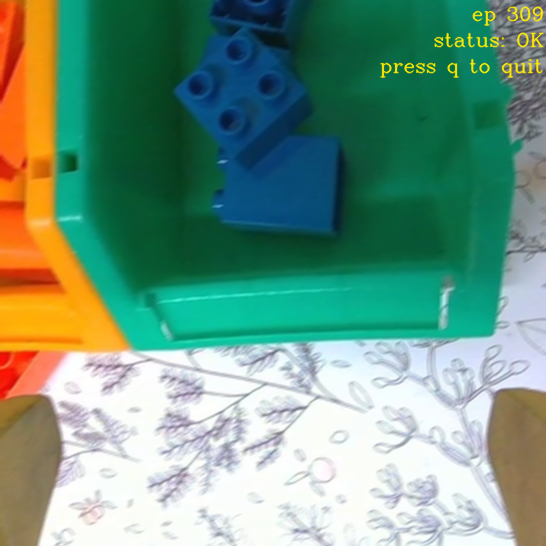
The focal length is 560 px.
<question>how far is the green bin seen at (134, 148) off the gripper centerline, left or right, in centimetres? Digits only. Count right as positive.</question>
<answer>-4.4</answer>
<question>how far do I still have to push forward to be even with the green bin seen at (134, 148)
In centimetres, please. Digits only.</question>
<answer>10.4</answer>
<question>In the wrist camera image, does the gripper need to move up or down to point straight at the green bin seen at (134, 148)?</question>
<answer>up</answer>
